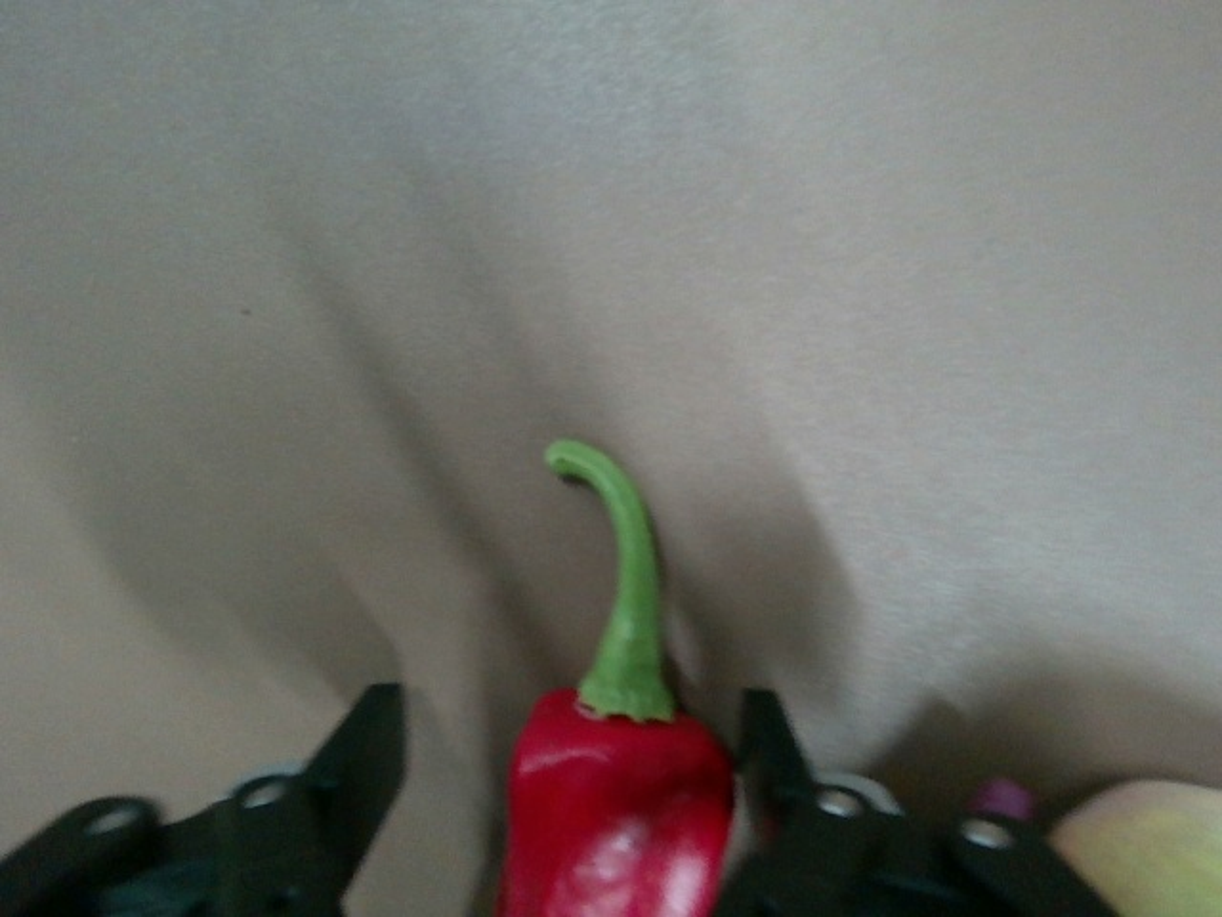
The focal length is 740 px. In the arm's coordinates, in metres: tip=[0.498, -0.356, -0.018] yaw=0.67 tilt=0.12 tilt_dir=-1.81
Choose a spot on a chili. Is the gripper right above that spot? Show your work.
Chili: pixel (615, 812)
Going straight down, the gripper lands at: (570, 746)
Error right in the image ≈ 0.014 m
Error up in the image ≈ 0.012 m (measured in the arm's xy plane; from this camera angle, the point appears below the landing spot)
Image right, in the arm's axes = (cos(yaw), sin(yaw)) = (cos(0.67), sin(0.67)) = (0.784, 0.621)
Image up, in the arm's axes = (-sin(yaw), cos(yaw)) = (-0.621, 0.784)
Move = error right · image right + error up · image up = 0.014 · (0.784, 0.621) + 0.012 · (-0.621, 0.784) = (0.004, 0.018) m
Target = tip + move = (0.498, -0.356) + (0.004, 0.018) = (0.502, -0.338) m
Length of the move = √(0.004² + 0.018²) = 0.018 m
Lined up (within 0.02 m)? 0.018 < 0.02, so yes
